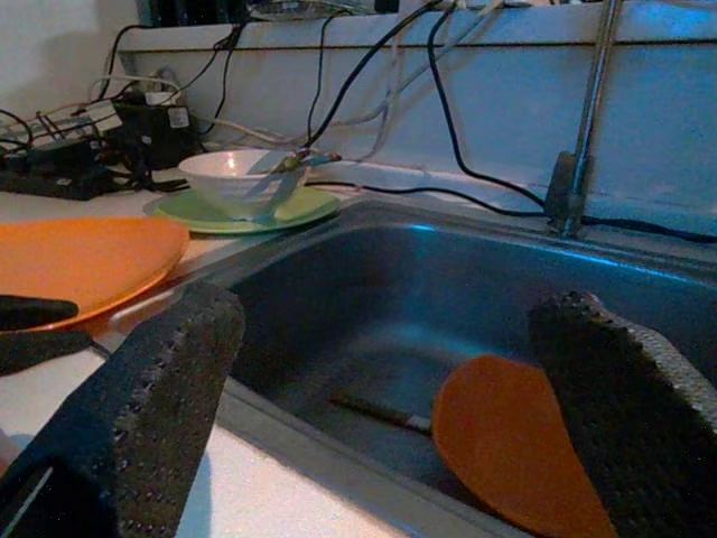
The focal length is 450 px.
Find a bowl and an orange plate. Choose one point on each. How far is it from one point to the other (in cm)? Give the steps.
Bowl: at (232, 182), depth ≈ 49.9 cm
Orange plate: at (501, 391), depth ≈ 47.7 cm
Difference across the image ≈ 37.0 cm
Depth difference = 49.9 - 47.7 = 2.2 cm
Distance = √(difference across the image² + depth difference²) = √(37.0² + 2.2²) = 37.1 cm
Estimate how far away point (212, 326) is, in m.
0.084
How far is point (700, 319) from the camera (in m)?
0.423
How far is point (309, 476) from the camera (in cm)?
21.1
